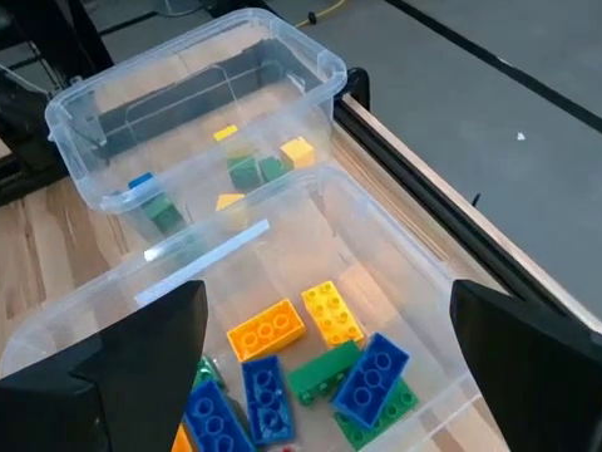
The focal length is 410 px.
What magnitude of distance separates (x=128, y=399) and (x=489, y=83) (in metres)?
2.093

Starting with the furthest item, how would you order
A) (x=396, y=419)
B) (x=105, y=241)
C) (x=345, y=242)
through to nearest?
(x=105, y=241)
(x=345, y=242)
(x=396, y=419)

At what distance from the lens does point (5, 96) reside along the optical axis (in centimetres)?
44.5

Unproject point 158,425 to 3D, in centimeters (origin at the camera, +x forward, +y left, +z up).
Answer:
(7.8, 2.7, -3.8)

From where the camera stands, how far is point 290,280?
0.419 metres

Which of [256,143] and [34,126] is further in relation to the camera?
[34,126]

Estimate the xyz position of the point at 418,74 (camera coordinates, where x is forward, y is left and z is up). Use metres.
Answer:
(1.930, -0.554, 0.715)

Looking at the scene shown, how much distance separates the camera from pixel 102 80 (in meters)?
0.414

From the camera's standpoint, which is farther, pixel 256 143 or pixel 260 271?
pixel 260 271

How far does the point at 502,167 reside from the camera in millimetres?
1558

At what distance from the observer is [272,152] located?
37.7 cm

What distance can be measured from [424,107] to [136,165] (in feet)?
5.013

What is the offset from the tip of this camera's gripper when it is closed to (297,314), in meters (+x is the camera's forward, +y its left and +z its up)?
(0.286, 0.012, -0.067)

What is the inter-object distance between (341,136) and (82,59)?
61.9 centimetres

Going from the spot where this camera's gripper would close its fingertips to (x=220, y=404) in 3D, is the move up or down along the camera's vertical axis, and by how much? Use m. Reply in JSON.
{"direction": "down", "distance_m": 0.123}

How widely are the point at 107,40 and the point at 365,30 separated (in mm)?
1528

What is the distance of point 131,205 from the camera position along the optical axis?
31.6 centimetres

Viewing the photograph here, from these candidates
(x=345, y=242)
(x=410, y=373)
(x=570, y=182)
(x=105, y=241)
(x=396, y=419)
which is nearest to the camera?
(x=396, y=419)

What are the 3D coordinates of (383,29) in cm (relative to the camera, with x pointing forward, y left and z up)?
(217.8, -43.9, 105.0)

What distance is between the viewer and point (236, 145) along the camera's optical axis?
0.332m

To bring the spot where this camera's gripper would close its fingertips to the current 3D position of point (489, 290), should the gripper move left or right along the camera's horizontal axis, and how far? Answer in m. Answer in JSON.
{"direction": "right", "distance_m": 0.036}

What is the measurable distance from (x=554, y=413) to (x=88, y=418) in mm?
76

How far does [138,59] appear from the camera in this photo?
0.424m

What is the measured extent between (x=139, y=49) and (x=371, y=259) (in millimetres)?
2395

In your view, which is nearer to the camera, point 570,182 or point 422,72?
point 570,182

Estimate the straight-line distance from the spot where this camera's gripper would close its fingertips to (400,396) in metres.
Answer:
0.249

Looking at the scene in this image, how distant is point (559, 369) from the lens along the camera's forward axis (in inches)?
2.72
